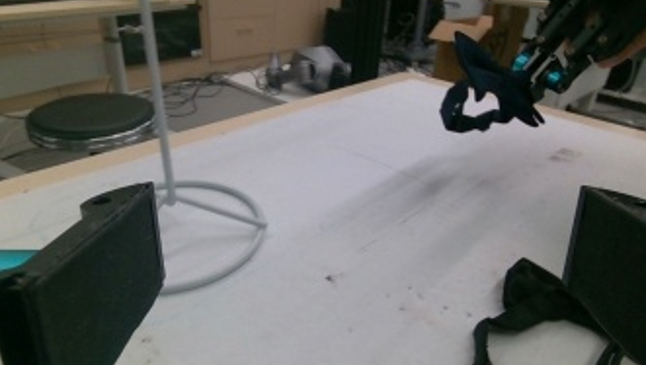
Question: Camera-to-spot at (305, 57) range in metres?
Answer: Around 2.48 metres.

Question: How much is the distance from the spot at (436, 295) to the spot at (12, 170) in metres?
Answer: Around 1.76 metres.

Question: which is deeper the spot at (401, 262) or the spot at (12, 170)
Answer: The spot at (12, 170).

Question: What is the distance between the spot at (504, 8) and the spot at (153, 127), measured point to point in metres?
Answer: Around 1.87 metres.

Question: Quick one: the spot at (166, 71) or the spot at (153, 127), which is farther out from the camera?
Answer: The spot at (166, 71).

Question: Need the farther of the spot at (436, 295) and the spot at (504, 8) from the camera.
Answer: The spot at (504, 8).

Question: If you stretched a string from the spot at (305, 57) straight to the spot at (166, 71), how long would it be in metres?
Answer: Around 0.91 metres.

